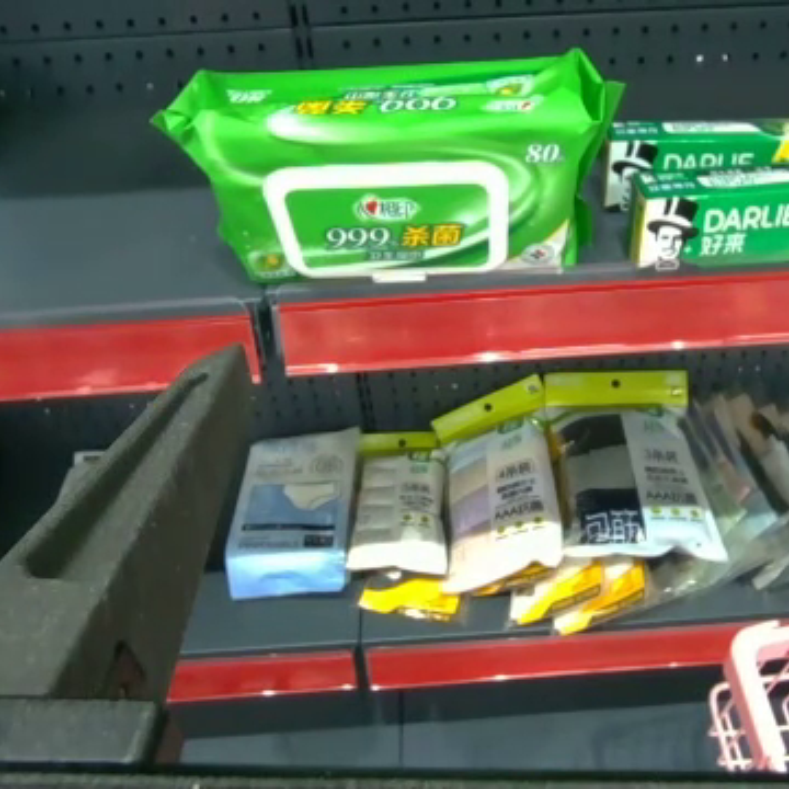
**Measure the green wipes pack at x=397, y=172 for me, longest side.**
About 7.0 inches

